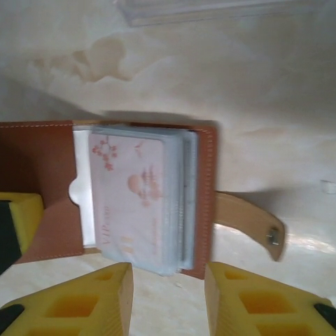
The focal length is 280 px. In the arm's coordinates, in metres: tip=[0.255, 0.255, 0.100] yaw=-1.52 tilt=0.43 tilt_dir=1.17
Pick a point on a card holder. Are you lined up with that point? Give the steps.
Card holder: pixel (27, 168)
Where the gripper would land: (222, 191)
Gap right in the picture ≈ -0.126 m
Gap up in the picture ≈ 0.011 m
Picture right, in the arm's axes = (cos(yaw), sin(yaw)) = (cos(-1.52), sin(-1.52)) = (0.051, -0.999)
Picture up, in the arm's axes = (-sin(yaw), cos(yaw)) = (0.999, 0.051)
Move = gap right × picture right + gap up × picture up = -0.126 × (0.051, -0.999) + 0.011 × (0.999, 0.051) = (0.005, 0.126) m
Goal = tip + move = (0.255, 0.255) + (0.005, 0.126) = (0.260, 0.381) m
Length of the move = √(0.005² + 0.126²) = 0.126 m
Lined up (within 0.02 m)? 0.126 ≥ 0.02, so no
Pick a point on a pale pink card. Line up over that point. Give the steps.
Pale pink card: pixel (136, 203)
Where the gripper would land: (222, 191)
Gap right in the picture ≈ -0.054 m
Gap up in the picture ≈ -0.010 m
Picture right, in the arm's axes = (cos(yaw), sin(yaw)) = (cos(-1.52), sin(-1.52)) = (0.051, -0.999)
Picture up, in the arm's axes = (-sin(yaw), cos(yaw)) = (0.999, 0.051)
Move = gap right × picture right + gap up × picture up = -0.054 × (0.051, -0.999) + (-0.010) × (0.999, 0.051) = (-0.013, 0.053) m
Goal = tip + move = (0.255, 0.255) + (-0.013, 0.053) = (0.242, 0.308) m
Length of the move = √((-0.013)² + 0.053²) = 0.055 m
Lined up to begin with (within 0.02 m)? 0.055 ≥ 0.02, so no
